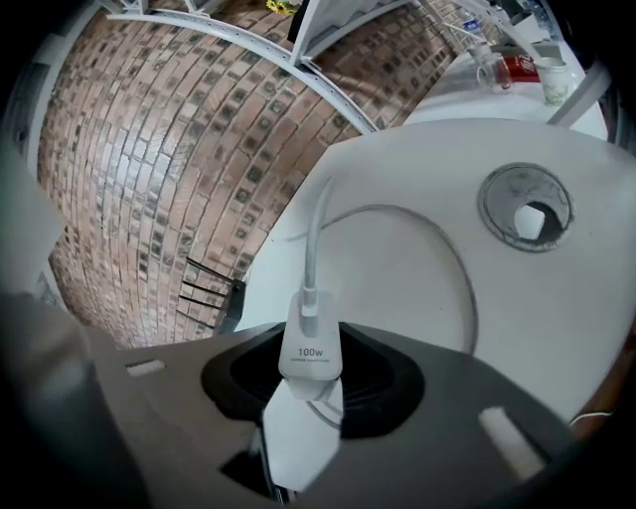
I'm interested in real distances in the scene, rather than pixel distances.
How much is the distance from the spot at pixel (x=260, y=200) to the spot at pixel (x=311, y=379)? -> I'd say 50.7cm.
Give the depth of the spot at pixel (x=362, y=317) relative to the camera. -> The depth is 10.6cm.
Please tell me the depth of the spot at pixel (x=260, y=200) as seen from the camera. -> The depth is 47.3cm.
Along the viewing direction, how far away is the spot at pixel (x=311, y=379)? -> 6.4cm, roughly.
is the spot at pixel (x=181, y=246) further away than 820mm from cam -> Nope
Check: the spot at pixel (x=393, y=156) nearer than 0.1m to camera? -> Nope
